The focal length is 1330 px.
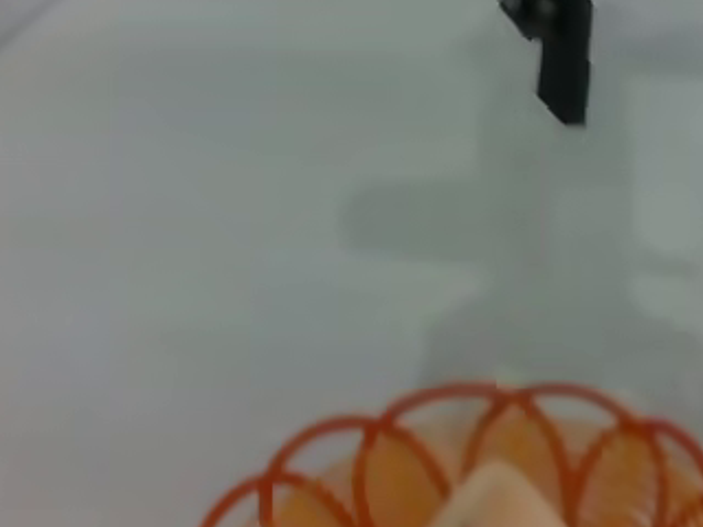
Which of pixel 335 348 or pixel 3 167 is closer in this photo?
pixel 335 348

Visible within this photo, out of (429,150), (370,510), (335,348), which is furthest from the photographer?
(429,150)

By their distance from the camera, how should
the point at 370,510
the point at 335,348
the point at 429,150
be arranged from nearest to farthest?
the point at 370,510
the point at 335,348
the point at 429,150

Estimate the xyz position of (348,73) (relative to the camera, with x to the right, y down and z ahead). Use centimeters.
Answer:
(-0.2, -9.4, 65.4)

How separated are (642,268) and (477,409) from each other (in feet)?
0.43

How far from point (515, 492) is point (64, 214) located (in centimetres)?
30.0

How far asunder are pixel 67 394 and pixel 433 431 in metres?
0.15

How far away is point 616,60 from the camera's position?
2.087 ft

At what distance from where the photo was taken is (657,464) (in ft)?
1.17

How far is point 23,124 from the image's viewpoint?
64.4 centimetres

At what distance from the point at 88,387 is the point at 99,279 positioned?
66 mm

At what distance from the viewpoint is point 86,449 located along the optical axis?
17.53 inches

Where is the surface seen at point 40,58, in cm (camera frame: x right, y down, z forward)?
(-16.3, -10.8, 70.5)

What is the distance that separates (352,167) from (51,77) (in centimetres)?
19.3

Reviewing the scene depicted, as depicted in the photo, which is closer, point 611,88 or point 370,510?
point 370,510

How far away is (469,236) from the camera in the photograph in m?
0.53

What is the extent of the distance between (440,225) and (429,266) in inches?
1.17

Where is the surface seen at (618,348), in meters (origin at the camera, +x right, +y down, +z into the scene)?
(0.091, 0.029, 0.458)

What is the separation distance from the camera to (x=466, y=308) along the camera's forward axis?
48.6 cm

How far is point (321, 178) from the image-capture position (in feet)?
1.88

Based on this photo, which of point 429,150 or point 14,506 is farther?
point 429,150

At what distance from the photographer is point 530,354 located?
1.512ft

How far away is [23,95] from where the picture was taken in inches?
26.36
